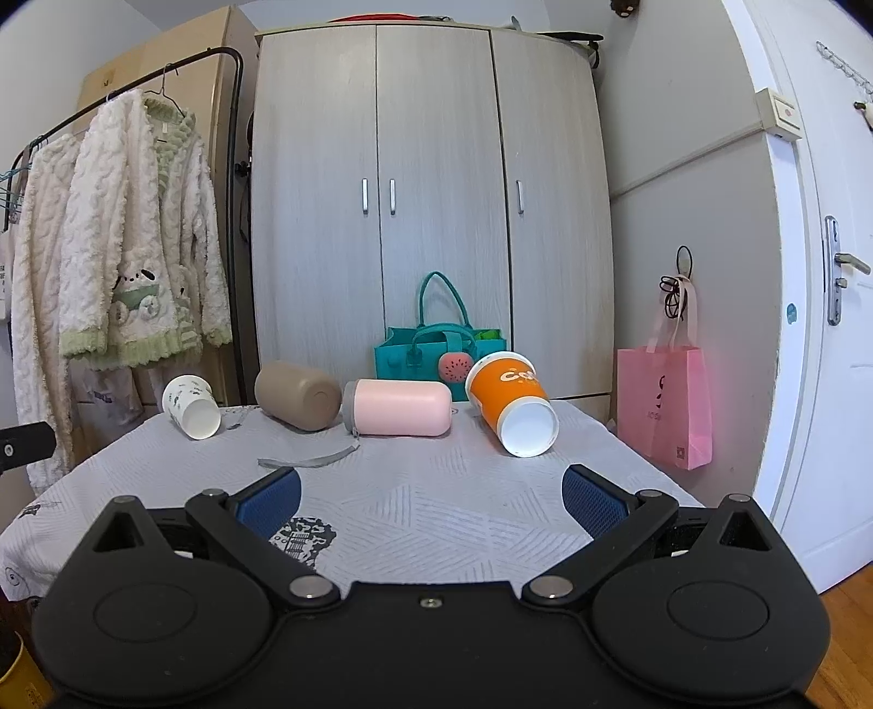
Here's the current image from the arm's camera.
If the image were flipped so that up becomes down, which side of the orange paper cup at column 513, row 401 would the white leaf-print paper cup at column 191, row 407 be on, right or left?
[A] right
[B] left

[B] left

Does reaching the wardrobe at column 431, row 208 with the camera take a longer move than reaching the grey strap at column 309, row 461?
[A] no
[B] yes

[B] yes

Suppose another picture is butted against this photo's right edge. Is the pink bag at column 663, row 404 nearer that shared border than the opposite edge?
[A] yes
[B] no

[A] yes

